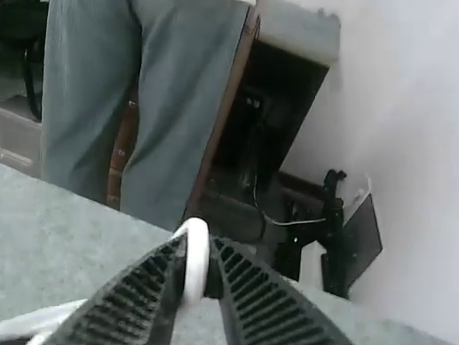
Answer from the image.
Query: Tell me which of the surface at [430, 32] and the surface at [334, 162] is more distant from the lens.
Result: the surface at [334, 162]
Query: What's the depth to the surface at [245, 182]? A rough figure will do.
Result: 6 feet
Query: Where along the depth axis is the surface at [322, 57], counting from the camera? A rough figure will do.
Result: 5 feet
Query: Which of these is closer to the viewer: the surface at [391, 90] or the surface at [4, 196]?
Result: the surface at [4, 196]
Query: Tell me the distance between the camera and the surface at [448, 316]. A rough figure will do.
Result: 3 feet
